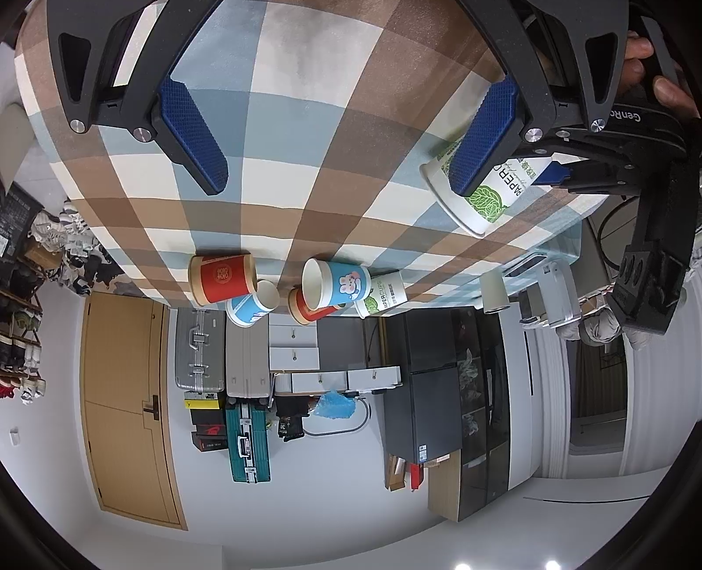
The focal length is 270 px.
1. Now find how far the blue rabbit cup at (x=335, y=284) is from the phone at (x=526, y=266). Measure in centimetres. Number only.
74.3
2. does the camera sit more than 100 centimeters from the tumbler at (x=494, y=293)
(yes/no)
No.
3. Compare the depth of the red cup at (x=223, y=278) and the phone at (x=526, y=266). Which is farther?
phone
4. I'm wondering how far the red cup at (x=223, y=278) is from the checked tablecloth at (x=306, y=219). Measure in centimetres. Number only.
13.5
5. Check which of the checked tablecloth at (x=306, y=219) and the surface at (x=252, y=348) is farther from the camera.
surface at (x=252, y=348)
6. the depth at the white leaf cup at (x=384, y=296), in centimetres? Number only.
43.2
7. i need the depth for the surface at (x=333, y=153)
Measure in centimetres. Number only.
20.4
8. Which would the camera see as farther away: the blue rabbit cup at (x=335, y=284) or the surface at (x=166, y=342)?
surface at (x=166, y=342)
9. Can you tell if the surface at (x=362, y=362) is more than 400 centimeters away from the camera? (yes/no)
No.
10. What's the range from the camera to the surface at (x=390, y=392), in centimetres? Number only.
219.4
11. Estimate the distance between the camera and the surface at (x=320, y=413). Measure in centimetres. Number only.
181.4
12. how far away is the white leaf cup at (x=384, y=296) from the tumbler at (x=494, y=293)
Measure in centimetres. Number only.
45.6
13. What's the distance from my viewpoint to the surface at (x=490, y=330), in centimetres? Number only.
255.0
